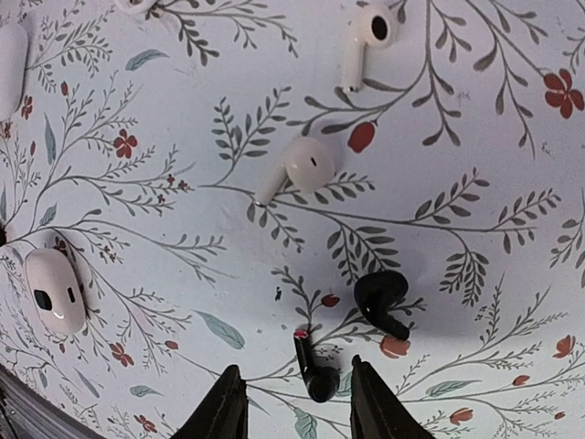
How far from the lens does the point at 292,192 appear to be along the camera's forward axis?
10.9cm

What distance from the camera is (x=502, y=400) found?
10.4 cm

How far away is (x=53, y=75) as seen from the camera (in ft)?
0.428

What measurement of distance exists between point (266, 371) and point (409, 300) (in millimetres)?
71

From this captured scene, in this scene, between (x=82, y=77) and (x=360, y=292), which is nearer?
(x=360, y=292)

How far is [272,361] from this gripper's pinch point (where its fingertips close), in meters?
0.037

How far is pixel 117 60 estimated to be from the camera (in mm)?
117

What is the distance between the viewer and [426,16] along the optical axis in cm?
8.5

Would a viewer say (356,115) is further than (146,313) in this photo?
No

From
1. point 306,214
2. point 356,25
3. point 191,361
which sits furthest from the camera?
point 191,361

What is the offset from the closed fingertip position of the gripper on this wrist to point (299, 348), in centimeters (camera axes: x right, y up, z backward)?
(0.1, 0.0, -2.3)

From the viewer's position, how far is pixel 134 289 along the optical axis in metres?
0.140

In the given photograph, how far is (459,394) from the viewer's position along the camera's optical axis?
10.9 centimetres

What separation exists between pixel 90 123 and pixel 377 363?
0.173 m

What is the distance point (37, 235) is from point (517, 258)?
0.855ft

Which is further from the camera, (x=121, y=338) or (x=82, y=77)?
(x=121, y=338)

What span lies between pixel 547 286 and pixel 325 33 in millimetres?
126

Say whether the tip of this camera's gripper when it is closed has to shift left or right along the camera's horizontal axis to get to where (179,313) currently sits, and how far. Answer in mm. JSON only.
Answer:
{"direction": "left", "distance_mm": 55}

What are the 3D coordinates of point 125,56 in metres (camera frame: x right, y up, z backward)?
(-0.077, 0.074, -0.116)

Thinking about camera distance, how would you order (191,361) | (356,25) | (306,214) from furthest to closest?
(191,361), (306,214), (356,25)

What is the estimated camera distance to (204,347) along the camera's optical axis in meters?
0.135

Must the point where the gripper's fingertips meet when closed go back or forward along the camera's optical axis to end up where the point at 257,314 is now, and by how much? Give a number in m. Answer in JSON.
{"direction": "forward", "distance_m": 0.030}

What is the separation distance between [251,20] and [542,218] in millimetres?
129

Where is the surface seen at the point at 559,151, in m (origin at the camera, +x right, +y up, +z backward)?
(0.095, 0.024, -0.081)

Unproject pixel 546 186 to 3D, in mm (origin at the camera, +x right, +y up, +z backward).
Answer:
(89, 11, -85)

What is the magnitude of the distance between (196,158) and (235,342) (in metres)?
0.080

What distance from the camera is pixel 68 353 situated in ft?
0.581
